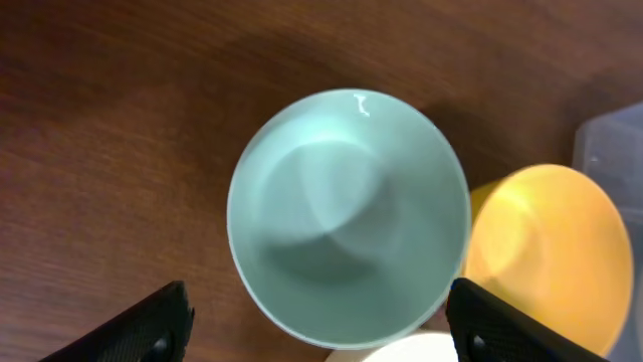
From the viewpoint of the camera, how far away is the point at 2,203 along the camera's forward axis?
15.5 centimetres

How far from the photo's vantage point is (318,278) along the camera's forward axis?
0.187 metres

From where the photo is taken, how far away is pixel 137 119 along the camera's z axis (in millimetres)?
173

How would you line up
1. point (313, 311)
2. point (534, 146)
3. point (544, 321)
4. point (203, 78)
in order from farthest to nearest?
point (534, 146) > point (544, 321) > point (203, 78) > point (313, 311)

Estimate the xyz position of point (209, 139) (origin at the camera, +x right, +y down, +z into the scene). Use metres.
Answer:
(-0.064, -0.024, 0.183)

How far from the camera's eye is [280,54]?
0.645 feet

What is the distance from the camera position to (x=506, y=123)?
0.239 metres

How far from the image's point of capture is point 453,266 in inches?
6.48

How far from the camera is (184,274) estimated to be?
17.5 centimetres

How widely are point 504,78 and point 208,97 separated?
0.689 feet

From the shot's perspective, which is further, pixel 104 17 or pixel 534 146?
pixel 534 146

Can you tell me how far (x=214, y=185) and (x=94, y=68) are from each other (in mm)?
86

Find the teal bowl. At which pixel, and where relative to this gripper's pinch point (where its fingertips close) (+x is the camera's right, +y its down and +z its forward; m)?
[346,217], offset (0.015, -0.012, 0.103)

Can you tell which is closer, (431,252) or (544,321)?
(431,252)

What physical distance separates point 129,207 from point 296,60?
126 mm

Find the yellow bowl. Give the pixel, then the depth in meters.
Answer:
(544, 250), 0.229 meters

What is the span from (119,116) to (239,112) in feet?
0.204

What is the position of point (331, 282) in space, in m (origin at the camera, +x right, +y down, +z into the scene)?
(0.005, 0.057, 0.187)

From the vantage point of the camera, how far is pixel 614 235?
200 mm
